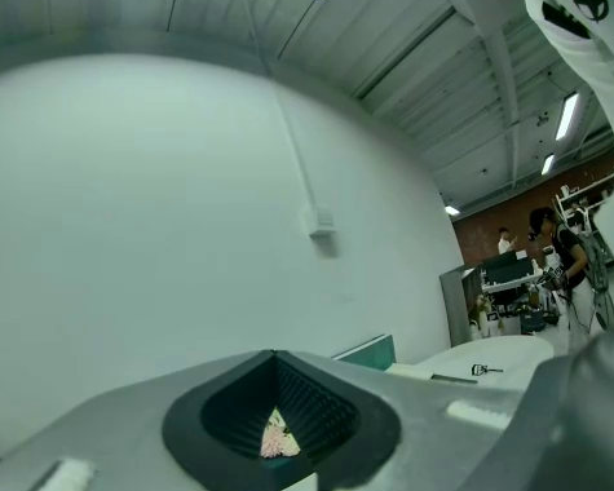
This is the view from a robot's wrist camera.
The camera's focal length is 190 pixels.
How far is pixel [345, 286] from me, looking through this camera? It's about 63.5 cm away.
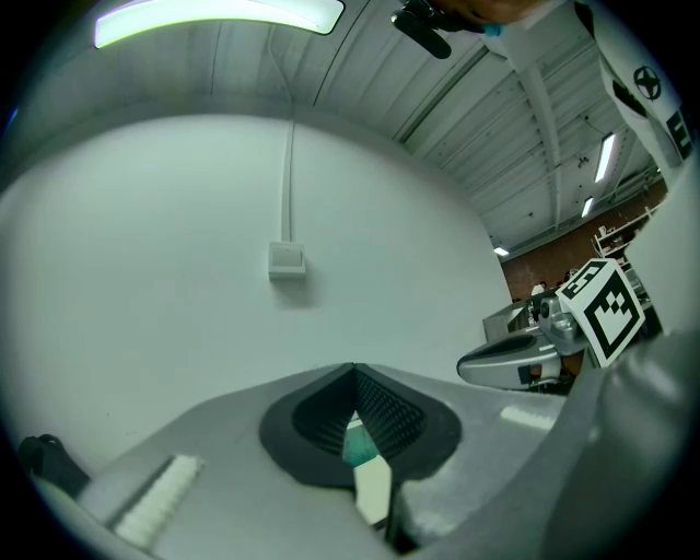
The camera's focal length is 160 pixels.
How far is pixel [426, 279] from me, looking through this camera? It's about 65.0 cm away.
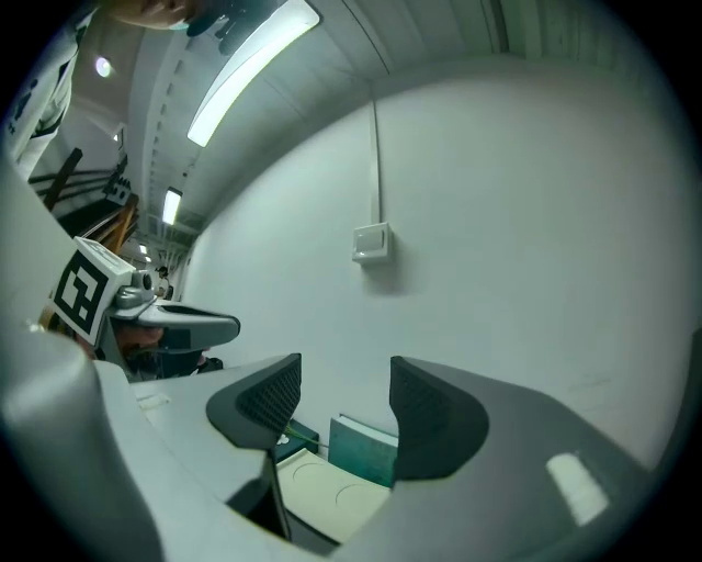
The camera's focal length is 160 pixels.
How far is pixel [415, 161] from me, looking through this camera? It's about 39.7 cm away.
